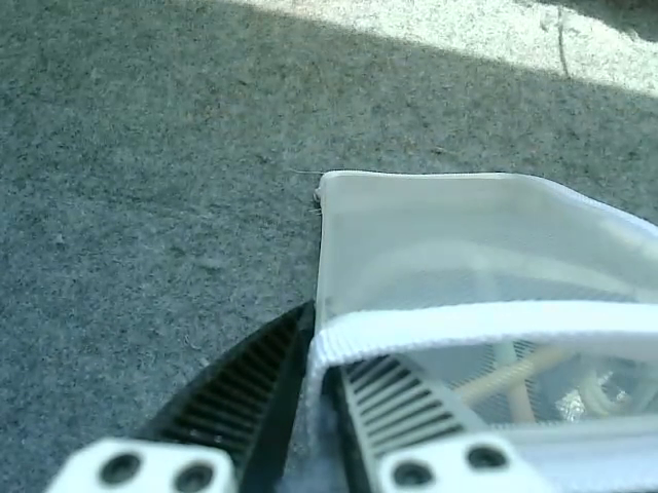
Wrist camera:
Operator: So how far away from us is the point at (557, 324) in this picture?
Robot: Roughly 4.4 inches.
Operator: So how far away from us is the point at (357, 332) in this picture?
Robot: Roughly 4.3 inches.
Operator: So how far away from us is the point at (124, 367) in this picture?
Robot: Roughly 9.9 inches.
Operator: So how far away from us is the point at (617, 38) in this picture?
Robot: Roughly 11.5 inches.
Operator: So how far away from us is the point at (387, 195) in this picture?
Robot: Roughly 10.2 inches.
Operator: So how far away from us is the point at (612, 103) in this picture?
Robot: Roughly 11.3 inches.
